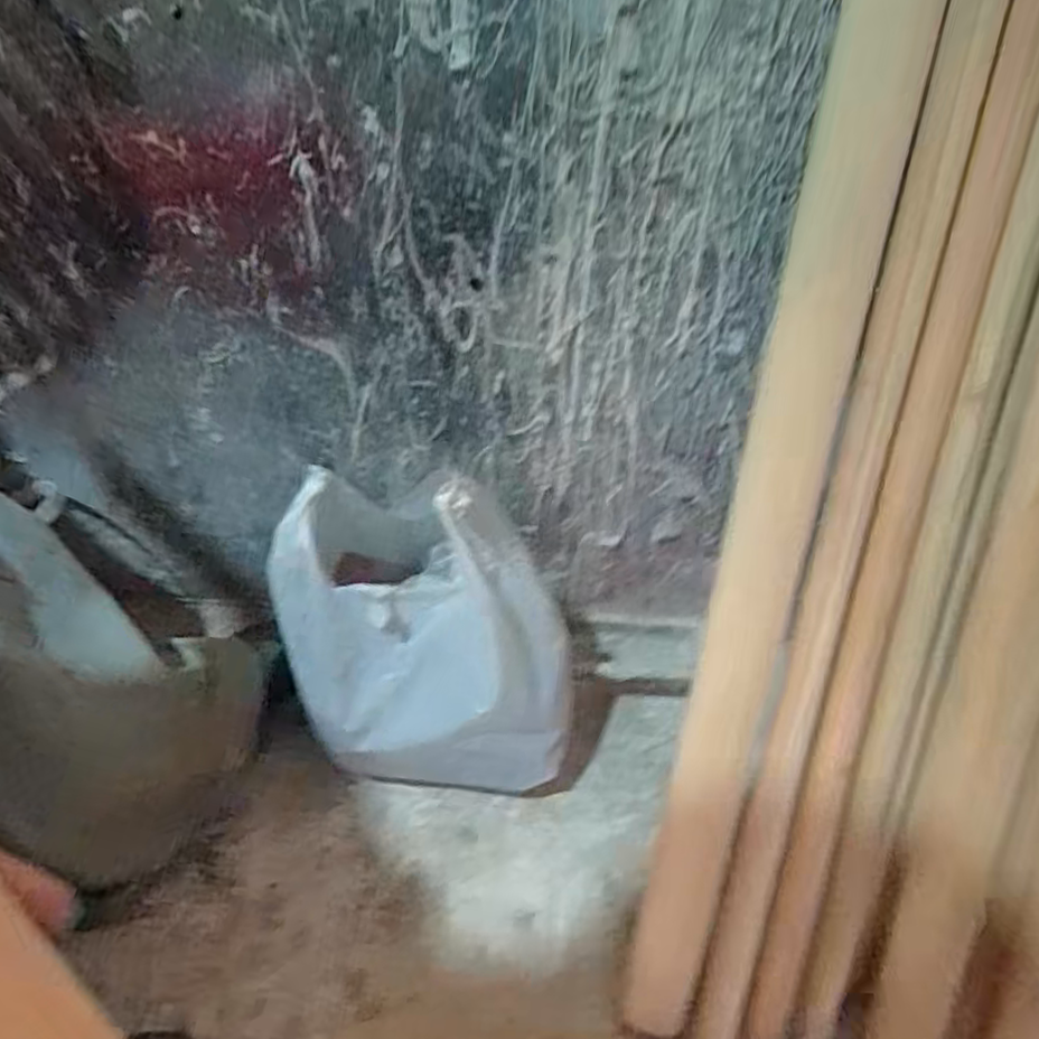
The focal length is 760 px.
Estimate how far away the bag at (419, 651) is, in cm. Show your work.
Edges: (435, 472), (435, 786)
True span: about 21.0 cm
Span in pixels = 786 - 472 = 314 px
Depth = focal length * true span / span in pixels = 760 * 21.0 / 314 = 50.8 cm
